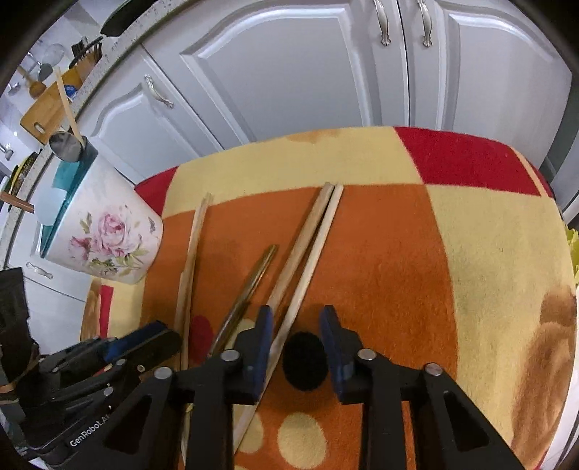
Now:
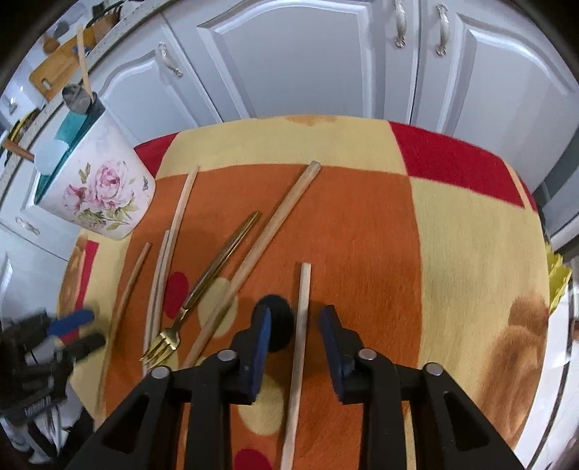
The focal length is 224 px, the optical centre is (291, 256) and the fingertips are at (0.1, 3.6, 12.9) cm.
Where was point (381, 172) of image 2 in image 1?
[396, 185]
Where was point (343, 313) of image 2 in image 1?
[378, 344]
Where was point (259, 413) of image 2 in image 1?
[302, 449]
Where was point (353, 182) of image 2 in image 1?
[370, 200]
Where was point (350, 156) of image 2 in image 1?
[362, 171]
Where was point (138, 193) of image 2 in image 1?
[146, 236]
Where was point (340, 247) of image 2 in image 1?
[367, 272]
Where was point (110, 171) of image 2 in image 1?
[113, 218]
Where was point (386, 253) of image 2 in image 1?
[414, 272]
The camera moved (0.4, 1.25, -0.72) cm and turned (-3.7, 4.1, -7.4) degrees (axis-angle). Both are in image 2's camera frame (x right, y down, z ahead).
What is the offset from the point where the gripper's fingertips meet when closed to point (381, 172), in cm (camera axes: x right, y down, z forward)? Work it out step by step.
Same point in image 1: (396, 185)
Lens distortion: too large to triangulate
Depth: about 15.0 cm
Right of the camera: about 6.7 cm
Down from the camera: about -6.3 cm
Offset = (right, down, depth) - fingertips = (6.7, -6.3, 15.0) - (0.1, 3.6, 12.9) = (6.6, -9.9, 2.1) cm
Between the fingers? no
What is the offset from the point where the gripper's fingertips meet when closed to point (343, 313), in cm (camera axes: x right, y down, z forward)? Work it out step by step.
Same point in image 1: (378, 344)
Lens distortion: too large to triangulate
Depth: about 12.3 cm
Right of the camera: about 3.0 cm
Down from the camera: about 3.3 cm
Offset = (right, down, depth) - fingertips = (3.0, 3.3, 12.3) - (0.1, 3.6, 12.9) = (2.9, -0.3, -0.6) cm
Between the fingers? maybe
